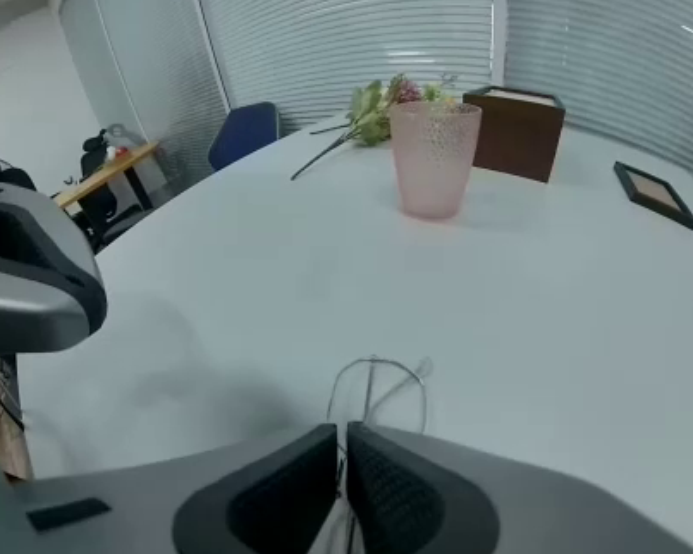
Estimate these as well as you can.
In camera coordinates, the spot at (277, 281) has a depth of 20.8 centimeters.
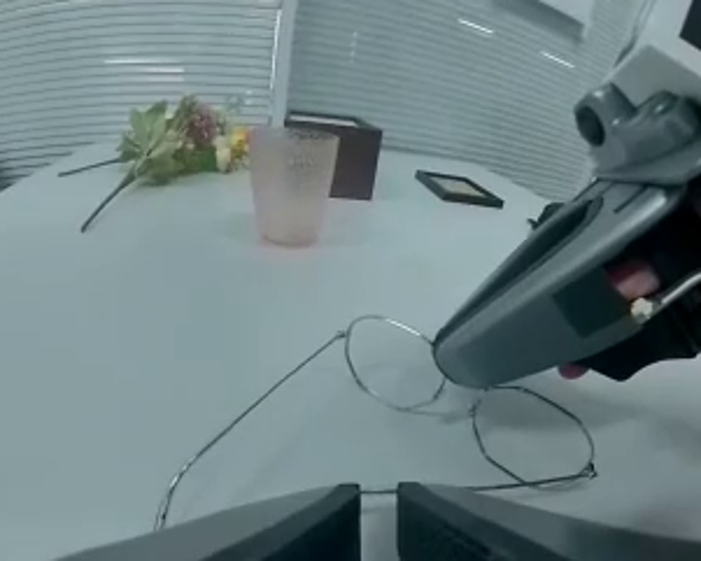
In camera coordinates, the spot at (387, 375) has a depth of 19.2 centimeters.
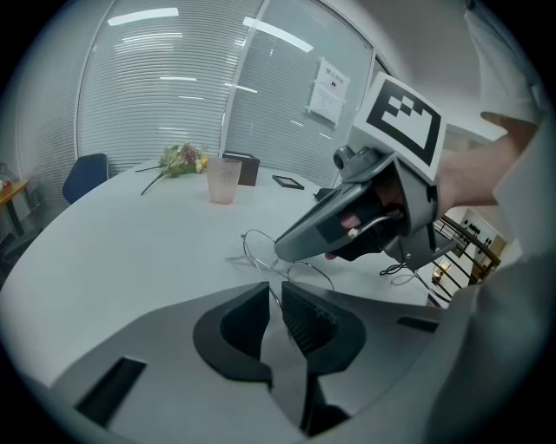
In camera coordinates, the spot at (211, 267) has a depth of 14.5 centimeters.
